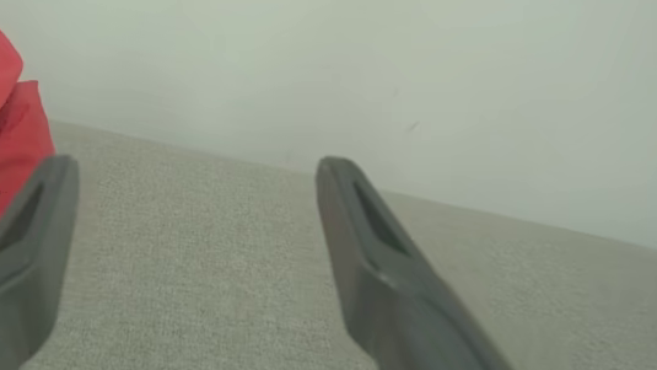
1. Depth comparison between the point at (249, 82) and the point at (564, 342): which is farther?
The point at (249, 82).
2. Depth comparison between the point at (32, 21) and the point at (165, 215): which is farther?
The point at (32, 21).
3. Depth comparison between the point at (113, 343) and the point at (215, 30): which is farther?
The point at (215, 30).
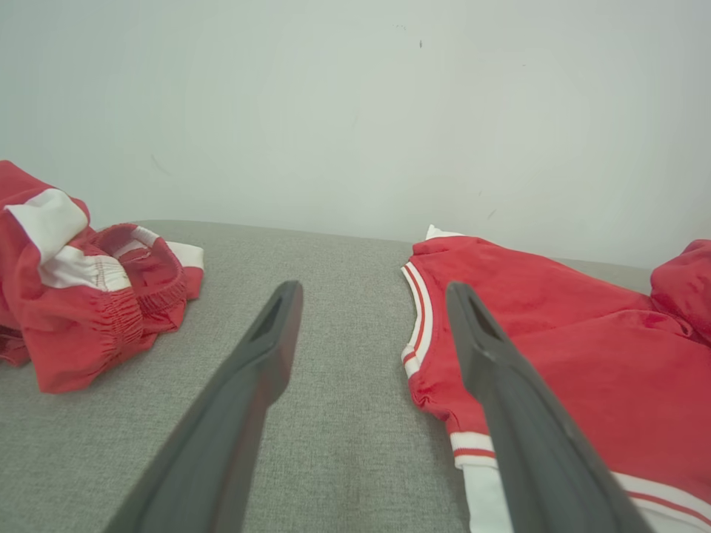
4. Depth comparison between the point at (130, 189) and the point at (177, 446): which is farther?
The point at (130, 189).
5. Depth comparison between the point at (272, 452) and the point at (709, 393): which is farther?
The point at (709, 393).
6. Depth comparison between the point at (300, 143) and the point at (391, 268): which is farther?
The point at (300, 143).
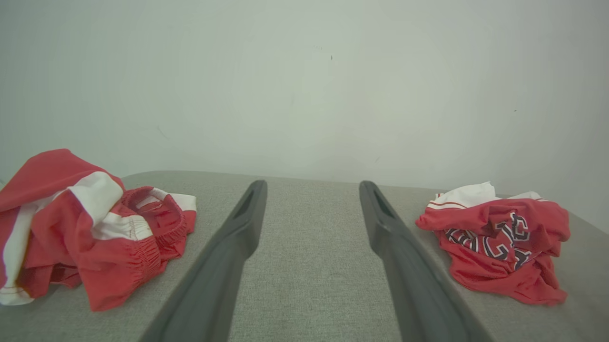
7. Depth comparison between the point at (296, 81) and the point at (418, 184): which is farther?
The point at (418, 184).
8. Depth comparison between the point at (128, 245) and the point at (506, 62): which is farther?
The point at (506, 62).
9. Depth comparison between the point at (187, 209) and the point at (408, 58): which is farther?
The point at (408, 58).
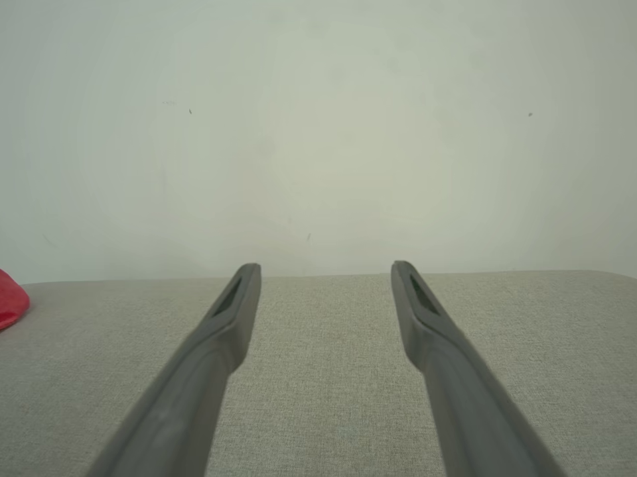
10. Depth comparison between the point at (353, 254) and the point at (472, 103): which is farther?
The point at (353, 254).
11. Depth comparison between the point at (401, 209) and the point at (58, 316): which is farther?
The point at (401, 209).
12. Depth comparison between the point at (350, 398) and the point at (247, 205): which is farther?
The point at (247, 205).
